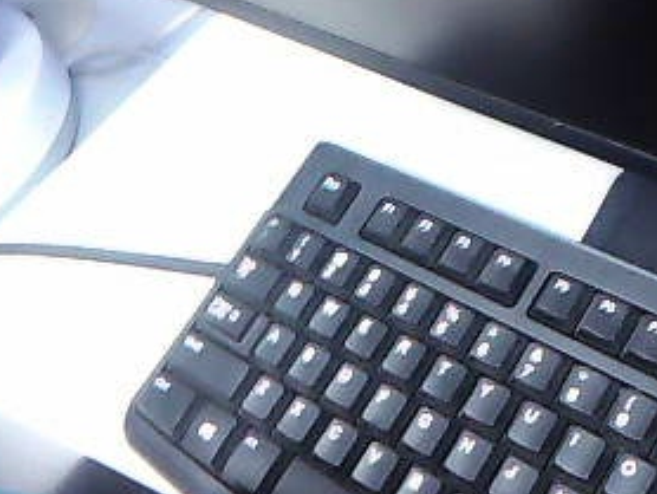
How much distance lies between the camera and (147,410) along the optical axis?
43.3cm

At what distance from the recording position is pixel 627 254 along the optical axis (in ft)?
1.31

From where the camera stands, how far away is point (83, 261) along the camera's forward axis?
51.6 centimetres

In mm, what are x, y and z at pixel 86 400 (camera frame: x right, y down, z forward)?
(-100, 64, 469)

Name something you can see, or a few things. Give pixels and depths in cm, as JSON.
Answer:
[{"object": "separate black keyboard", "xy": [646, 490], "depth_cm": 32.5}]

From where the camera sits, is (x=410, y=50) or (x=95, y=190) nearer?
(x=410, y=50)

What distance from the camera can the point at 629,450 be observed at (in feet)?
1.10

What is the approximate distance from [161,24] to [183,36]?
0.02 m

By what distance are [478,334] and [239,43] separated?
254 millimetres

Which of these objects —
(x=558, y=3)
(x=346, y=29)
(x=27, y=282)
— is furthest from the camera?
(x=27, y=282)

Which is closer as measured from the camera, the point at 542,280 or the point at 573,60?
the point at 573,60

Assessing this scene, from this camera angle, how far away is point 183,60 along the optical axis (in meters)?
0.58

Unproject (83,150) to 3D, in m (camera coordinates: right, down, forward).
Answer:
(-0.122, -0.049, 0.566)

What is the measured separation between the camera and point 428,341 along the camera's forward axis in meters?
0.39

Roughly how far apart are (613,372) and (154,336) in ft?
0.68

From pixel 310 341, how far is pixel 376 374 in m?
0.03

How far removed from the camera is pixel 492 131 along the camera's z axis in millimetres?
466

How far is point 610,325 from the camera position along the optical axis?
0.35m
